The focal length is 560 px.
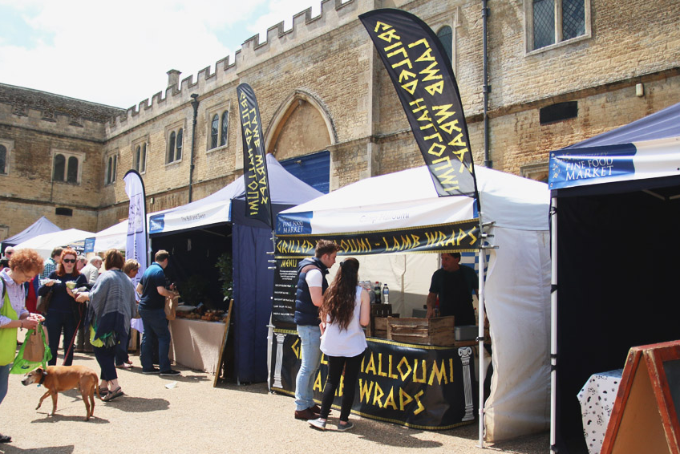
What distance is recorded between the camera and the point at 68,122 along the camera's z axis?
27.5 metres

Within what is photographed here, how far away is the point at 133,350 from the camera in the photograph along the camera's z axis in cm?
944

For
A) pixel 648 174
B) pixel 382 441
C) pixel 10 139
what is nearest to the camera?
pixel 648 174

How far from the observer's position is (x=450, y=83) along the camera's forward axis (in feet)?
15.7

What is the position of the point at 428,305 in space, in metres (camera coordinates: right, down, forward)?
(0.96, 0.85, 6.12)

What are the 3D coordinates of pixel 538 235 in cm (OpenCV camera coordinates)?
(189, 8, 542)

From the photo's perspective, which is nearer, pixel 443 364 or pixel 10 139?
pixel 443 364

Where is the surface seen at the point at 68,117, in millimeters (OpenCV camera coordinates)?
(-13665, -5510, 27520)

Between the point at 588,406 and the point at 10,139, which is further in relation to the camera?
the point at 10,139

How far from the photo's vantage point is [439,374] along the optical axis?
498 cm

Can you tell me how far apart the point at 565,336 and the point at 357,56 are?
1145 centimetres

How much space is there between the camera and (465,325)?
18.9ft

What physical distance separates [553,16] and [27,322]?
426 inches

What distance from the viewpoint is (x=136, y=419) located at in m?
5.18

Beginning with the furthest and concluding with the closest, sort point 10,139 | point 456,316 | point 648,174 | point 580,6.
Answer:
point 10,139 > point 580,6 > point 456,316 > point 648,174

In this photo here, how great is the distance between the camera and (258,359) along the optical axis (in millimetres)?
7246

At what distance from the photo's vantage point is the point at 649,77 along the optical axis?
31.6 feet

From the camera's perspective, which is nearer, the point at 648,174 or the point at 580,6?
the point at 648,174

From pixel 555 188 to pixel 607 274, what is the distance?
134cm

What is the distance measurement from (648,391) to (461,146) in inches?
93.5

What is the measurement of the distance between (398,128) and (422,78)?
883 cm

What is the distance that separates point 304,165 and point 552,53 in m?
7.57

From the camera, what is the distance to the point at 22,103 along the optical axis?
29726 millimetres
